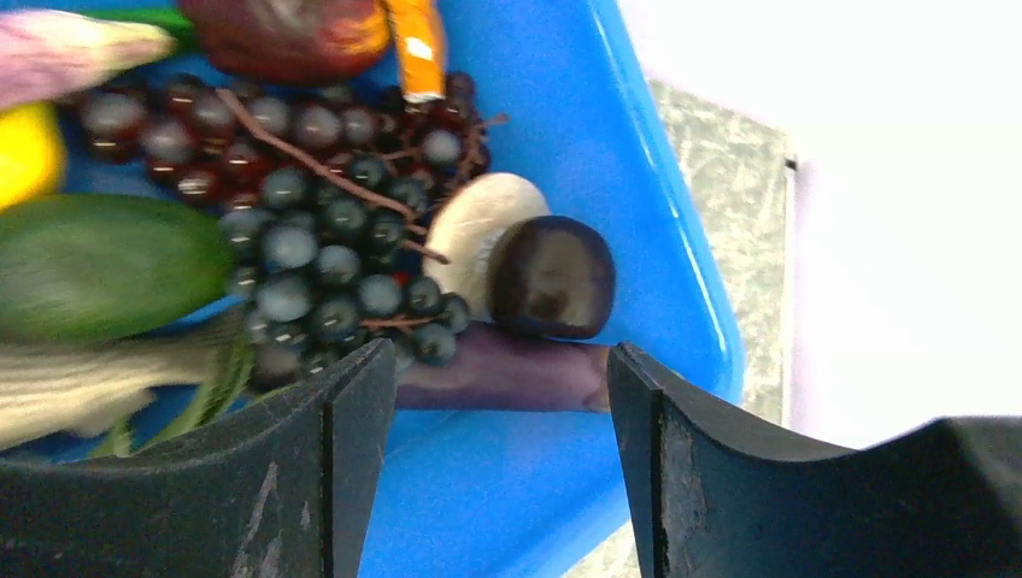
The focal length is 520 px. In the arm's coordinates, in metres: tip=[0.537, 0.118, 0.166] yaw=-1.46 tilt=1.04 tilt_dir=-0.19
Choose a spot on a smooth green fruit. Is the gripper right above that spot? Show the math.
Smooth green fruit: at (115, 261)
Spot straight below the gripper: (422, 347)
Error right in the picture ≈ -0.110 m
Error up in the picture ≈ 0.031 m
Picture right, in the arm's axes = (cos(yaw), sin(yaw)) = (cos(-1.46), sin(-1.46)) = (0.111, -0.994)
Picture up, in the arm's axes = (-sin(yaw), cos(yaw)) = (0.994, 0.111)
Move = error right × picture right + error up × picture up = -0.110 × (0.111, -0.994) + 0.031 × (0.994, 0.111) = (0.019, 0.113) m
New position = tip + move = (0.537, 0.118) + (0.019, 0.113) = (0.556, 0.231) m
Distance to move = √(0.019² + 0.113²) = 0.115 m
Lined up (within 0.02 m)? 0.115 ≥ 0.02, so no
